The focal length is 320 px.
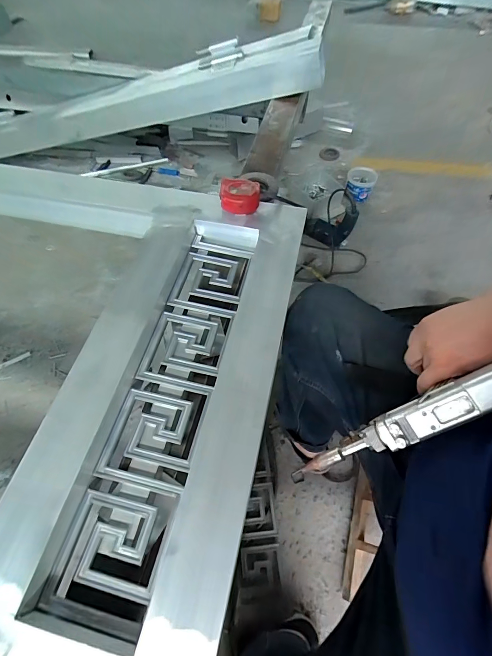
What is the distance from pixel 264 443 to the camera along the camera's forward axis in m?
0.828

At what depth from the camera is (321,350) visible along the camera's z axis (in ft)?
1.585

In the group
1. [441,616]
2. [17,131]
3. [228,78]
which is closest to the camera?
[441,616]

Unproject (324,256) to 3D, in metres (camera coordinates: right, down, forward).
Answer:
(0.297, -0.269, 1.220)

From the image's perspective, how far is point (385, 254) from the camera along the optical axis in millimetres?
1231

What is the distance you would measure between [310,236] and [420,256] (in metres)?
0.422

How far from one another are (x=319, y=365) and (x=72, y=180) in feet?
1.827

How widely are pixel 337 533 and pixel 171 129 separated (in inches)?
66.08

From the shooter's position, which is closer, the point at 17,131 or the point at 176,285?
the point at 176,285

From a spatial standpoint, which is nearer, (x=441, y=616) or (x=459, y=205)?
(x=441, y=616)

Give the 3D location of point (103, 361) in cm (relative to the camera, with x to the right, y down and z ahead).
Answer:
(-19.8, 4.7, 44.2)

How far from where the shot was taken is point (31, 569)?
0.315 metres

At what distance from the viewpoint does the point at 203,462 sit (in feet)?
1.234

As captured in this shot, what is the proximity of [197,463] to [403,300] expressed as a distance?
96.2 cm

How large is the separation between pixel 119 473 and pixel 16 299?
1.009 m

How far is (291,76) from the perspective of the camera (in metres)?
0.846

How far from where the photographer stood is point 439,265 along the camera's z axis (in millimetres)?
1185

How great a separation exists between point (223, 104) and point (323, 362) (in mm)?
863

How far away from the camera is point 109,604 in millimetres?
324

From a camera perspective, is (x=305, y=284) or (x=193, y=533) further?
(x=305, y=284)

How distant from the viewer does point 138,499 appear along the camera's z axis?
1.217 feet

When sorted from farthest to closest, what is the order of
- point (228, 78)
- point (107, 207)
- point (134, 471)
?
point (228, 78) → point (107, 207) → point (134, 471)

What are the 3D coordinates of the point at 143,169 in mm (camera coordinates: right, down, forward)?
(-458, -710, 1447)
